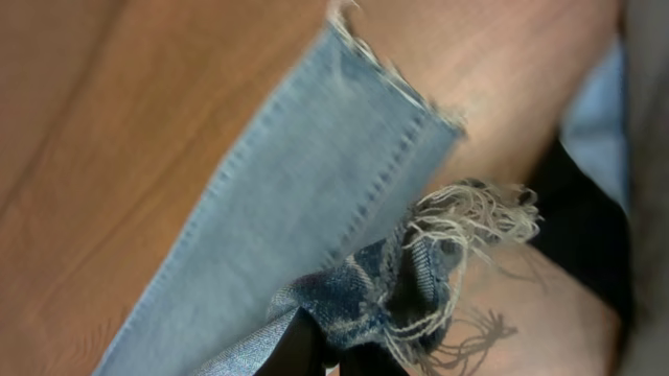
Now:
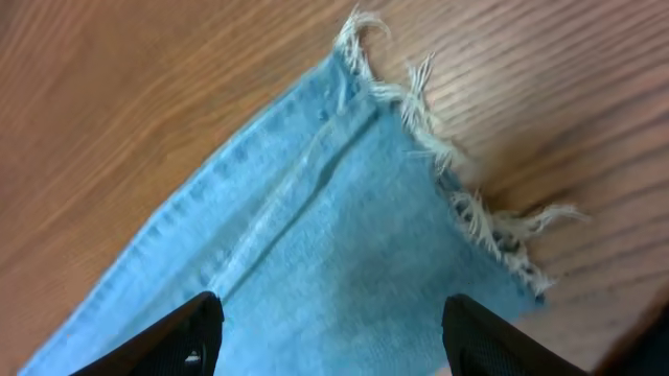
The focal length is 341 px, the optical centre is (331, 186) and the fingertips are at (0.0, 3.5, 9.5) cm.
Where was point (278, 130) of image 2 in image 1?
[299, 84]
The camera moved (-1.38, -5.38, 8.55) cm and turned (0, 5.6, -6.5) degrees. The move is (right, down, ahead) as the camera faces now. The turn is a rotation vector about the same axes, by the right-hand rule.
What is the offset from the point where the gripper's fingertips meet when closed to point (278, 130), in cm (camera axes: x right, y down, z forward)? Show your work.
In image 1: (299, 84)
Lens distortion: small
Corrected for the turn = (299, 84) rotated by (0, -5.6, 6.5) degrees = (277, 78)
Disparity in y = 78 - 130 = -52 px
Pixels from centre = 78 - 186 = -108 px
Depth = (focal length · move down - pixels from centre · move ahead) / disparity = (341 · (-5.38) - (-108) · 8.55) / (-52) = (-1834.58 - (-923.4)) / (-52) = -911.18 / (-52) = 17.5 cm
Right of the camera = (x - centre x) · depth / focal length = (278 - 331) · 17.5 / 341 = -2.7 cm
Down from the camera = (y - centre y) · depth / focal length = (130 - 186) · 17.5 / 341 = -2.9 cm
From the fingertips = (right, down, depth) - fingertips = (-2.7, -2.9, 17.5) - (0.0, 3.5, 9.5) = (-2.7, -6.4, 8.0) cm
If I closed now, would that point be between the fingertips? no
